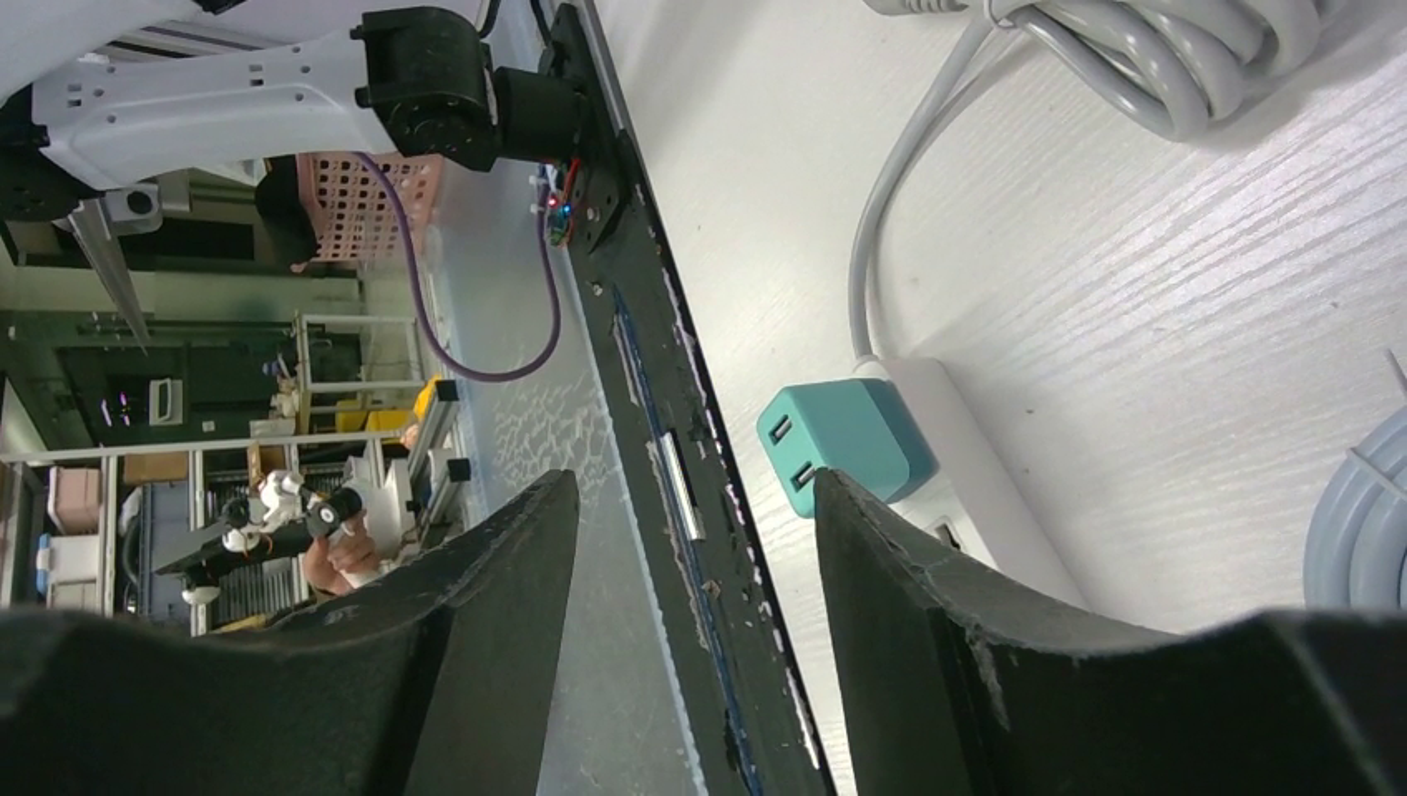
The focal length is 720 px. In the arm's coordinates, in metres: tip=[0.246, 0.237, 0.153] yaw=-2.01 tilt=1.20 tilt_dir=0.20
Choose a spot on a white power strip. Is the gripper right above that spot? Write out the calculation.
White power strip: at (978, 499)
Where the gripper would land: (1075, 441)
Gap right in the picture: about -0.021 m
Gap up in the picture: about -0.020 m
Picture right, in the arm's axes = (cos(yaw), sin(yaw)) = (cos(-2.01), sin(-2.01)) = (-0.425, -0.905)
Picture up, in the arm's axes = (-sin(yaw), cos(yaw)) = (0.905, -0.425)
Move = gap right * picture right + gap up * picture up = -0.021 * (-0.425, -0.905) + (-0.020) * (0.905, -0.425) = (-0.009, 0.028) m
Goal = tip + move = (0.246, 0.237) + (-0.009, 0.028) = (0.237, 0.265) m
Distance to move = sqrt((-0.009)^2 + 0.028^2) = 0.029 m
Lined up (within 0.02 m)? 0.029 >= 0.02, so no
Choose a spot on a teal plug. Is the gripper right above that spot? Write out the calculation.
Teal plug: at (838, 438)
Where the gripper would land: (1075, 441)
Gap right in the picture: about -0.039 m
Gap up in the picture: about 0.001 m
Picture right, in the arm's axes = (cos(yaw), sin(yaw)) = (cos(-2.01), sin(-2.01)) = (-0.425, -0.905)
Picture up, in the arm's axes = (-sin(yaw), cos(yaw)) = (0.905, -0.425)
Move = gap right * picture right + gap up * picture up = -0.039 * (-0.425, -0.905) + 0.001 * (0.905, -0.425) = (0.017, 0.035) m
Goal = tip + move = (0.246, 0.237) + (0.017, 0.035) = (0.263, 0.272) m
Distance to move = sqrt(0.017^2 + 0.035^2) = 0.039 m
Lined up (within 0.02 m)? 0.039 >= 0.02, so no
